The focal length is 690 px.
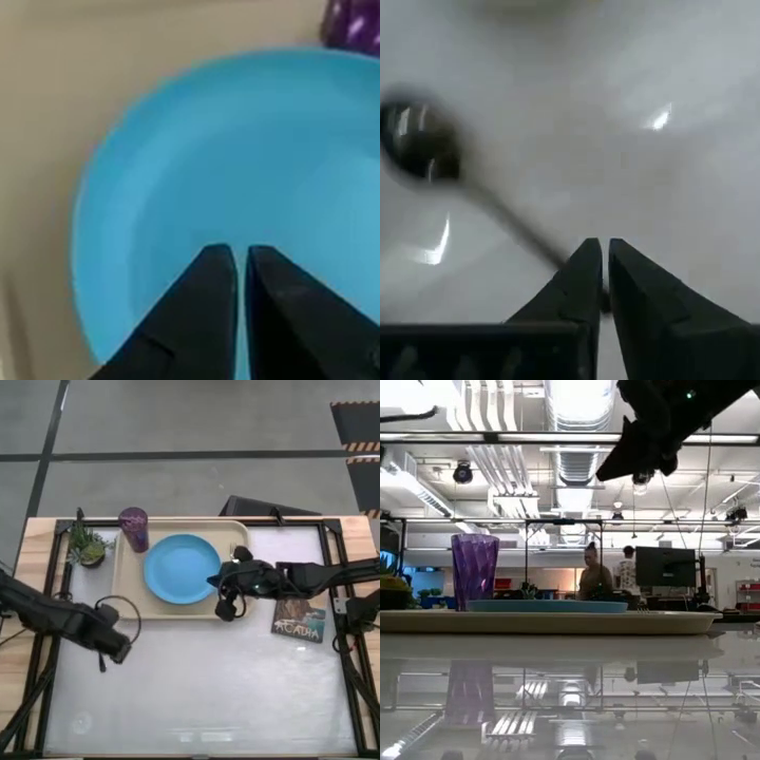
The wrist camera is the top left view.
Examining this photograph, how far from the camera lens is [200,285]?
89 millimetres

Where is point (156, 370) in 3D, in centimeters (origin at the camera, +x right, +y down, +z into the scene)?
(-0.3, 1.7, 6.7)

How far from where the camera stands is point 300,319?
7.9 cm

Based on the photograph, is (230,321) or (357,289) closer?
(230,321)

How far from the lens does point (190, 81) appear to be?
36.2 centimetres

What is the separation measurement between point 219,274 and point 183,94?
27.4cm

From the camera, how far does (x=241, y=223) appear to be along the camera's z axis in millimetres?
345

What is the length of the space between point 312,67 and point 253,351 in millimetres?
306

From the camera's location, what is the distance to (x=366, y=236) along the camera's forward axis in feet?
1.156

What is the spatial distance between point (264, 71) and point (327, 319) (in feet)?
1.015

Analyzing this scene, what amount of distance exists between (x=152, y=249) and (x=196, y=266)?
236 millimetres

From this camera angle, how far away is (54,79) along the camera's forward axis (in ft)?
1.333

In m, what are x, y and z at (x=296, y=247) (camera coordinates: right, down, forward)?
(0.052, 0.028, 0.343)

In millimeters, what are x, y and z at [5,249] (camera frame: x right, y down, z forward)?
(-90, 29, 338)

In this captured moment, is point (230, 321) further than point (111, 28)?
No

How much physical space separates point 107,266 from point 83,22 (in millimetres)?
188

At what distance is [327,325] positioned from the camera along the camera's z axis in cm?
7.7

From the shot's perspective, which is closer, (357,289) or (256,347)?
(256,347)

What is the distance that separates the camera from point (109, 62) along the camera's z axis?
420 mm

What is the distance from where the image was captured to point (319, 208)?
357 millimetres
